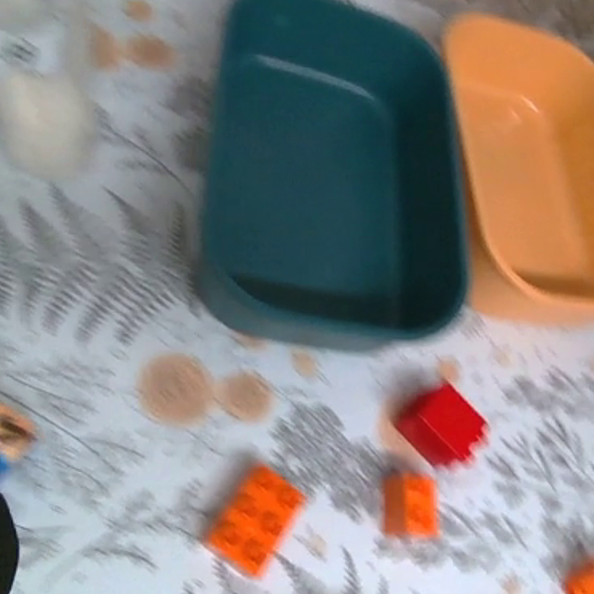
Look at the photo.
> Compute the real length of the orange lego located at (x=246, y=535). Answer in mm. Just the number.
48
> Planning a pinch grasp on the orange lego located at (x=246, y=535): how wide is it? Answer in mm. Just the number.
30
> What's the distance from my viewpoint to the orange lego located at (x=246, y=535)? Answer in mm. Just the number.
312
